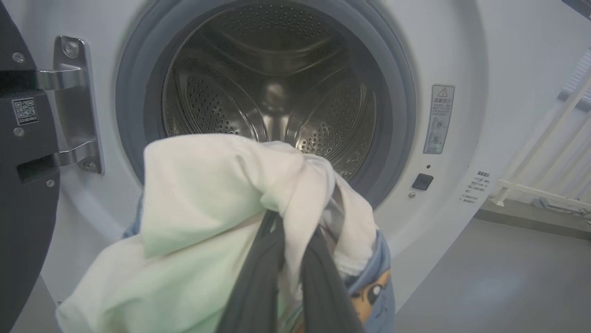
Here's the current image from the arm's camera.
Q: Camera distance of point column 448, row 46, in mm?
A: Somewhere near 221 millimeters.
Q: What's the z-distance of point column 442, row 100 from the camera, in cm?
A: It's 24.9 centimeters away.
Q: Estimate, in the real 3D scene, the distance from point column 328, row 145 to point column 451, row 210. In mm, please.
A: I'd say 346 millimeters.
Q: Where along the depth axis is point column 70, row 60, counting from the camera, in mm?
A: Around 193 millimeters.
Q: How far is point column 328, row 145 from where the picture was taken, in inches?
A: 23.9 inches or so.
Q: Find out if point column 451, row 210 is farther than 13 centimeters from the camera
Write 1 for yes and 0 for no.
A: 1
